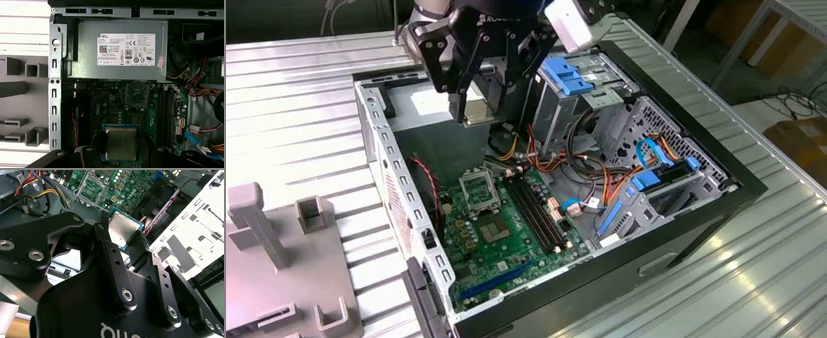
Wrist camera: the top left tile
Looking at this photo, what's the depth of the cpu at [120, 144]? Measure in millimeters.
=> 152 millimeters
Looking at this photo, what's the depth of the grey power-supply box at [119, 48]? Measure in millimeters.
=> 217 millimeters
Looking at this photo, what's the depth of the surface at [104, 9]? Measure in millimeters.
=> 206 millimeters
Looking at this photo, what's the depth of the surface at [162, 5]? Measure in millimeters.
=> 202 millimeters
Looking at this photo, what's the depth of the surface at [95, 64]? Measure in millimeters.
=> 219 millimeters
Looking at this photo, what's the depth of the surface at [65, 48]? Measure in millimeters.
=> 206 millimeters
